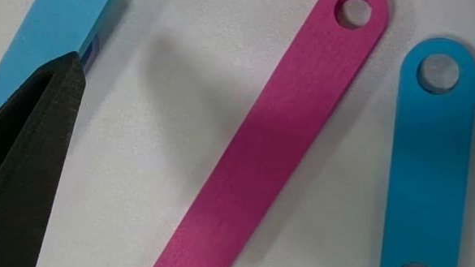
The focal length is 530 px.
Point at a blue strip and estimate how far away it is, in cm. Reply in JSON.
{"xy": [433, 114], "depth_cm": 12.6}
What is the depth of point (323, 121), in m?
0.133
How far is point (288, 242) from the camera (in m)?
0.142
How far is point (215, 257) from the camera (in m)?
0.140
